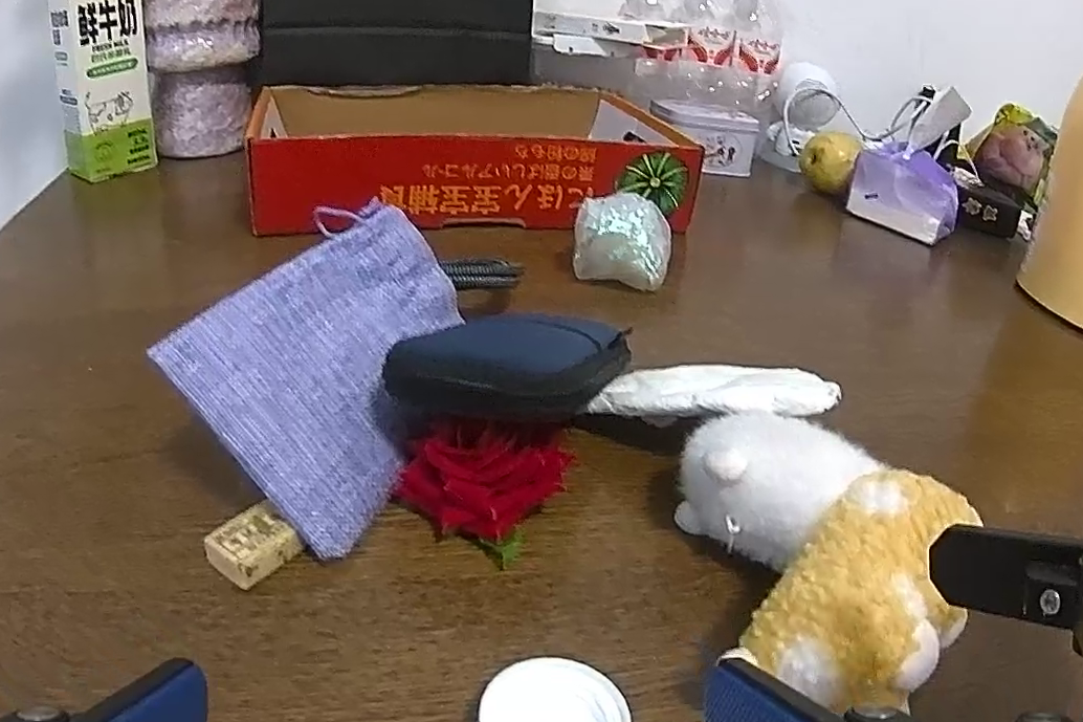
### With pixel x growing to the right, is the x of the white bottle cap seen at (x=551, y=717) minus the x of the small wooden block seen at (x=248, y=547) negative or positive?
Positive.

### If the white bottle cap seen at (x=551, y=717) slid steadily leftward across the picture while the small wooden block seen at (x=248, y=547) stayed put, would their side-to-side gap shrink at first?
Yes.

